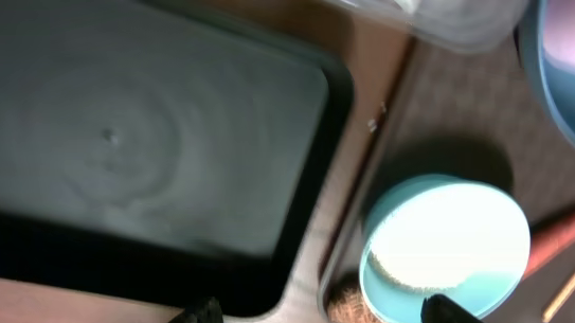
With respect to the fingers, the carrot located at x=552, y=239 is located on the right.
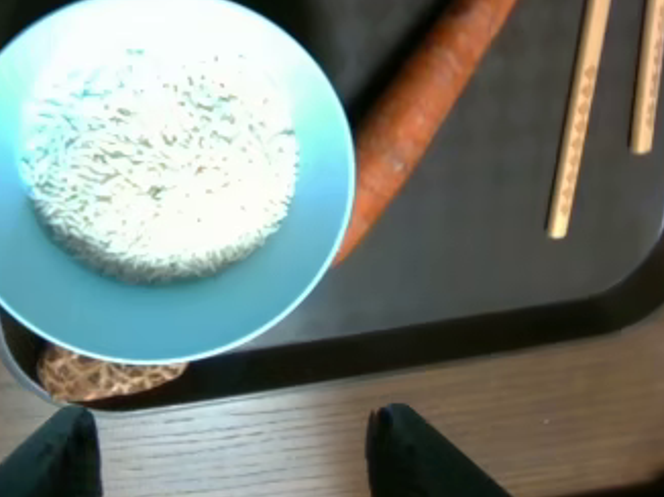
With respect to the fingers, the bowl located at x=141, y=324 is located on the left.
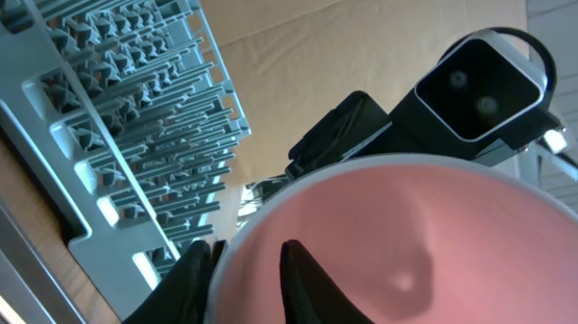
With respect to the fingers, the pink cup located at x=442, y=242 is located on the right.
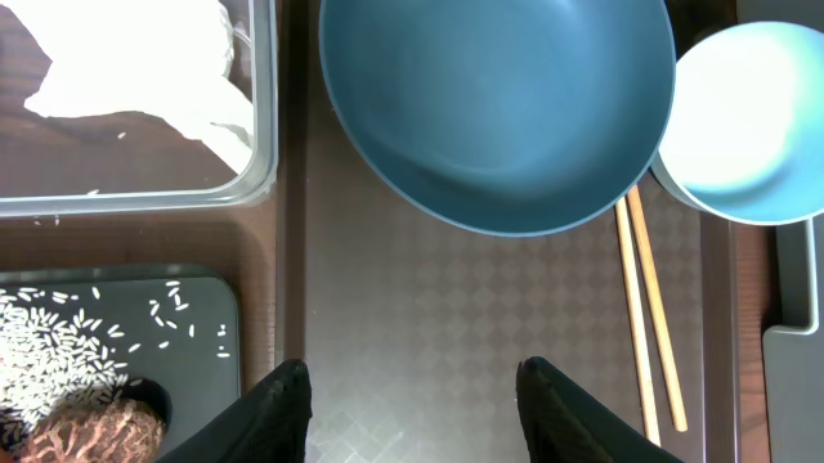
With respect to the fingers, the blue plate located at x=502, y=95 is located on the right.
